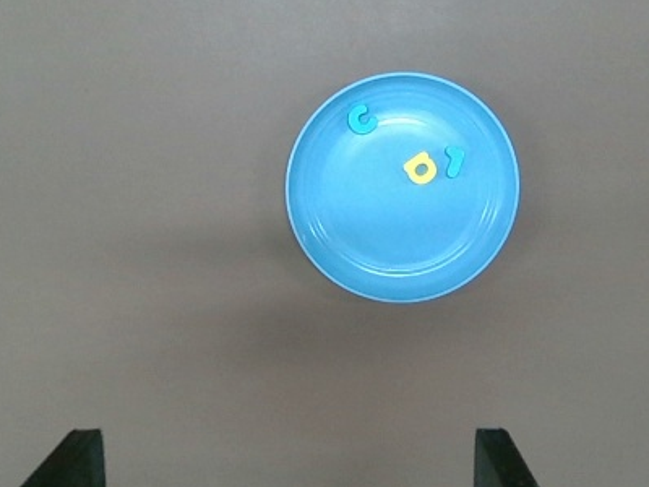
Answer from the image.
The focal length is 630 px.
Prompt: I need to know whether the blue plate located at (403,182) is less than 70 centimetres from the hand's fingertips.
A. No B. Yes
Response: B. Yes

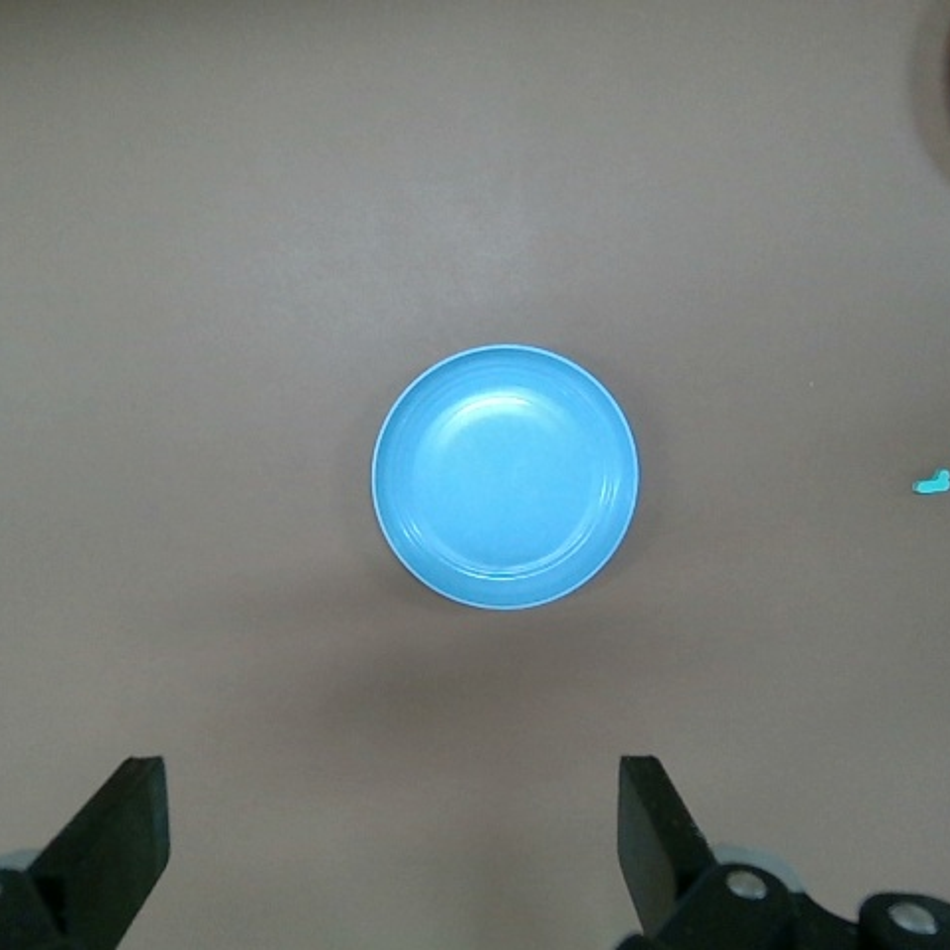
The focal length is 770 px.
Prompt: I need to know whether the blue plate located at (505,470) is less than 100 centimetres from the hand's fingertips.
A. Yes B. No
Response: A. Yes

